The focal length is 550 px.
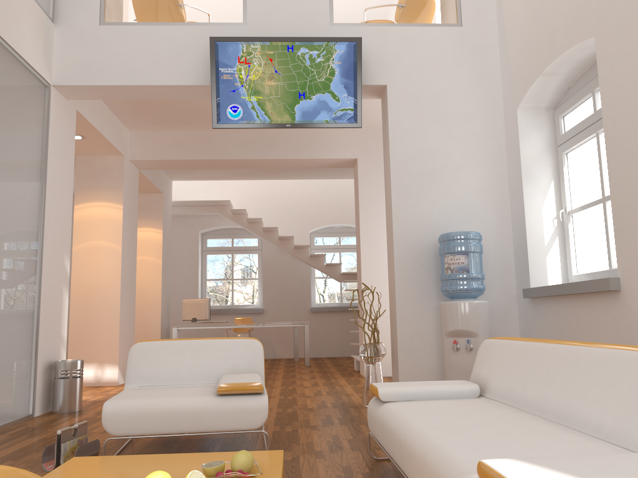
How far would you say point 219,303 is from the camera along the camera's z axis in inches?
524

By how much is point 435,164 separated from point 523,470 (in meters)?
4.17

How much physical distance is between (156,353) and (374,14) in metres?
3.81

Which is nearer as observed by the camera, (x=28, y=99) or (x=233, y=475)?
(x=233, y=475)

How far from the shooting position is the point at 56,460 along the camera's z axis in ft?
9.70

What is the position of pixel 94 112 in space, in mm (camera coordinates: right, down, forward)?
(-2547, -1431, 6266)

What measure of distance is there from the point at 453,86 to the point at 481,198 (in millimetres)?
1121

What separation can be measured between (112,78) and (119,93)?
0.21 meters

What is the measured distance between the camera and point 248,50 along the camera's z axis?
16.5 feet

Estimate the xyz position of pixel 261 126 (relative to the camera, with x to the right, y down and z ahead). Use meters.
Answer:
(-0.53, -1.05, 5.11)

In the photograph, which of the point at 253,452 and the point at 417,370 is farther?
the point at 417,370

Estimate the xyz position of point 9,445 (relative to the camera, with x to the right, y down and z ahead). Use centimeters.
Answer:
(-202, 135, 361)

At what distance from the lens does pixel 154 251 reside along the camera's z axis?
9.43 m

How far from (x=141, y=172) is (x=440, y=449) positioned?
7289mm

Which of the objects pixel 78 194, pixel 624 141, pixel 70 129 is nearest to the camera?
pixel 624 141

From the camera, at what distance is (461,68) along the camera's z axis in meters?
5.36

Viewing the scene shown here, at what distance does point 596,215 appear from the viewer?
4893 millimetres

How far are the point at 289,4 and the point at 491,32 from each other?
6.58 ft

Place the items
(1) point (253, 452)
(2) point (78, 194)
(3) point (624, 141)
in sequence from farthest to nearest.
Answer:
(2) point (78, 194)
(3) point (624, 141)
(1) point (253, 452)

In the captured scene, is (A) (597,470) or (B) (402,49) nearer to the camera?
(A) (597,470)

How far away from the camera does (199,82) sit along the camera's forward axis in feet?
17.1

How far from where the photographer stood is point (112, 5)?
5316 mm

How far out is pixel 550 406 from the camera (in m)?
2.19
